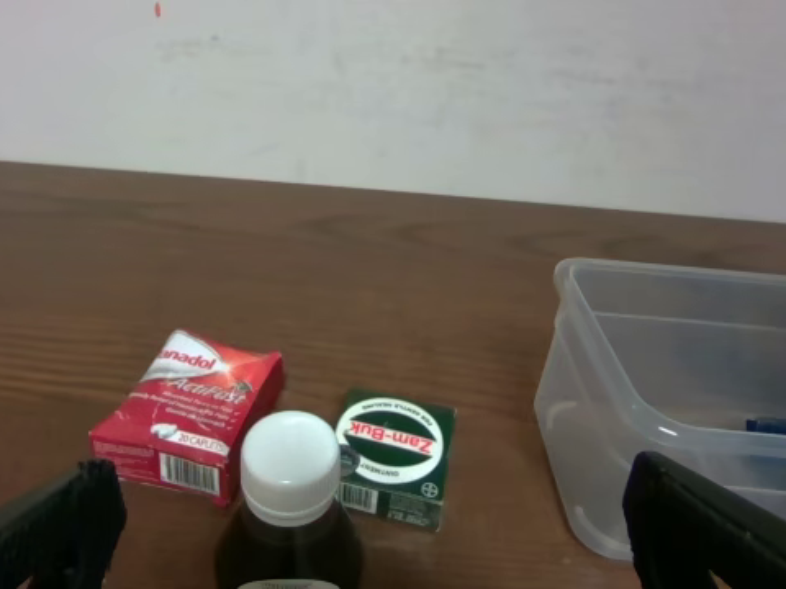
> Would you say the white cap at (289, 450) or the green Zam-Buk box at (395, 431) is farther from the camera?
The green Zam-Buk box.
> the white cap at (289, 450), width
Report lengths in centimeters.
Around 2.9 centimetres.
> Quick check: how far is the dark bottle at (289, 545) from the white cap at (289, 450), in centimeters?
Around 3.1 centimetres.
